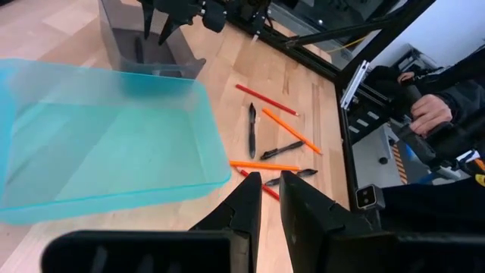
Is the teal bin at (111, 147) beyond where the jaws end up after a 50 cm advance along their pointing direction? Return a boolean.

False

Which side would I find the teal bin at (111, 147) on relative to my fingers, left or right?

My answer: left.

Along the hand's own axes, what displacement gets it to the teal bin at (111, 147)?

Move 20.3 cm left, 7.6 cm down and 22.9 cm forward.

